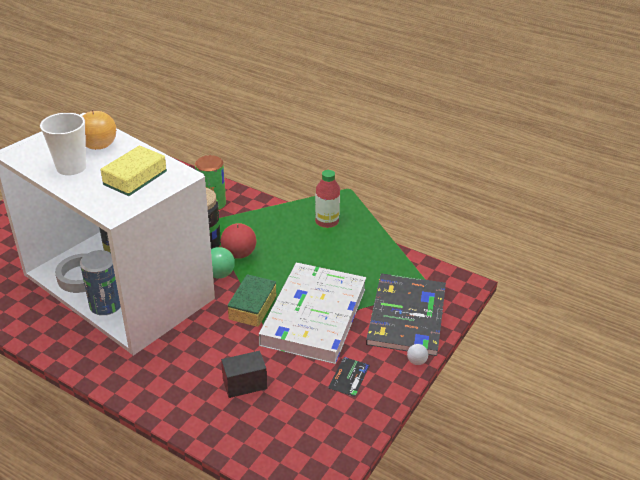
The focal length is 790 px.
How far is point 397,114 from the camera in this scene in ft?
12.204

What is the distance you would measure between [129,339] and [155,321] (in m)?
0.062

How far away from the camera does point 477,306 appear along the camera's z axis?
1657 mm

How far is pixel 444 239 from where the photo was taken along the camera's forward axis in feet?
9.752

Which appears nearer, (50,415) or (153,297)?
(153,297)

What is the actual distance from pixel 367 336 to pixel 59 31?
348.1 centimetres

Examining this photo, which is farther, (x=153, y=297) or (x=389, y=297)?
(x=389, y=297)

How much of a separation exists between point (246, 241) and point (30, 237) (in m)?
0.450

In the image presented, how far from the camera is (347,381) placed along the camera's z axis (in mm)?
1486

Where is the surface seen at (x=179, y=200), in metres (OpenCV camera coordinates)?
(-0.256, -0.072, 1.446)

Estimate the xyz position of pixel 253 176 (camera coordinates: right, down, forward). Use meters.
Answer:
(-0.275, -0.262, 3.283)

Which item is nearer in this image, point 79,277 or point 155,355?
point 155,355

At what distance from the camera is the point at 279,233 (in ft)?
6.035

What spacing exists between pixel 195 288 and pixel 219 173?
35.6 cm

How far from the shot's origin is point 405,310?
1619mm

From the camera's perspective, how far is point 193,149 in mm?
3440

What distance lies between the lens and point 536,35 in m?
4.467
